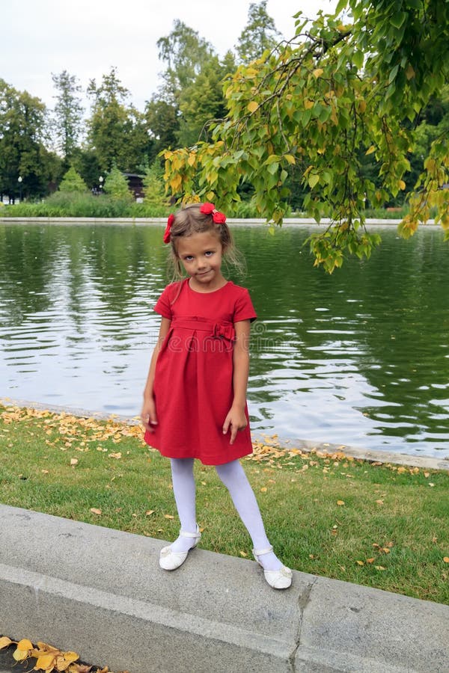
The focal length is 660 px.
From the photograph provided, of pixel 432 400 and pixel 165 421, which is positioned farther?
pixel 432 400

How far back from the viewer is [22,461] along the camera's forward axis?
5.59 metres

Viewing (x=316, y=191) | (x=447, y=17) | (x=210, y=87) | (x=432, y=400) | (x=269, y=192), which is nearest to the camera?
(x=447, y=17)

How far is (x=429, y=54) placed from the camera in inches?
157

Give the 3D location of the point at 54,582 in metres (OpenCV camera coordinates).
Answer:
(-0.78, 1.14, 3.05)

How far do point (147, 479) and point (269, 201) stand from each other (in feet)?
7.68

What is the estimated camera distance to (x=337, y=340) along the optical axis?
13.8 m

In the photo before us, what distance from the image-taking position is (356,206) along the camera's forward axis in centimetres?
590

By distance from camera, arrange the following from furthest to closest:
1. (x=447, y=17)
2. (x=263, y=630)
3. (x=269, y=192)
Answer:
(x=269, y=192) > (x=447, y=17) > (x=263, y=630)

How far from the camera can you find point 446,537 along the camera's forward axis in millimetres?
4102

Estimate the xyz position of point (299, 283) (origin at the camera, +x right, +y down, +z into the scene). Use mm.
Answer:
(2487, -1745, 21906)

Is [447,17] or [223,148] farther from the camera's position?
[223,148]

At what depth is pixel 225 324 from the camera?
10.1 ft

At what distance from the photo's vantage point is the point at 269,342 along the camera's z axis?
13.7 metres

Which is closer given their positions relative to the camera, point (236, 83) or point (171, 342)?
point (171, 342)

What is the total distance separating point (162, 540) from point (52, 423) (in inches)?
161

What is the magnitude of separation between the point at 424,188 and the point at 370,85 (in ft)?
3.12

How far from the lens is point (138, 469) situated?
5609 mm

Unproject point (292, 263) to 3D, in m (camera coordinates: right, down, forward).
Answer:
(2.83, -3.05, 27.66)

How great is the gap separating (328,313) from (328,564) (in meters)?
13.3

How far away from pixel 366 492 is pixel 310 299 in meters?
13.9

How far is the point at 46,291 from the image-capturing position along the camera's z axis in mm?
20578

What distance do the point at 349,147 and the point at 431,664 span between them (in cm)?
432
